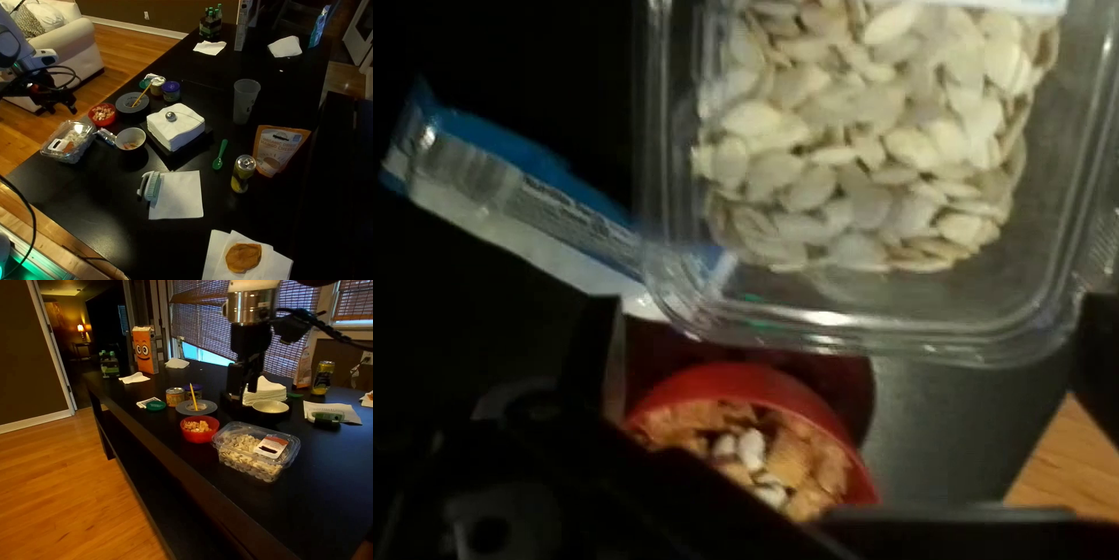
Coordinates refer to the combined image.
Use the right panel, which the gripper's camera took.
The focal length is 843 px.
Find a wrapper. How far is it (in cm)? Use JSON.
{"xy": [517, 195], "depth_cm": 32.7}
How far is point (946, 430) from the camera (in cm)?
35.7
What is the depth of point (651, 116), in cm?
27.1
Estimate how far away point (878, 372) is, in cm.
35.0
